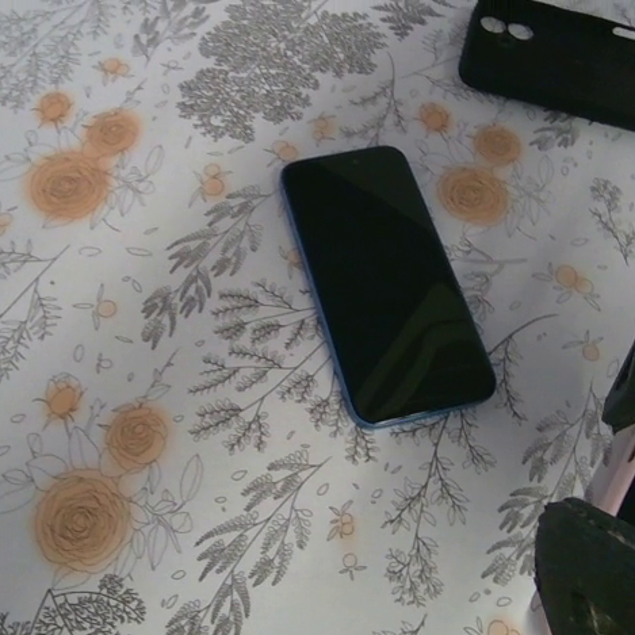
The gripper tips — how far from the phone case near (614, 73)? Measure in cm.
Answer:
39.2 centimetres.
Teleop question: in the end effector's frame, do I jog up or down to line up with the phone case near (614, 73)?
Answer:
Up.
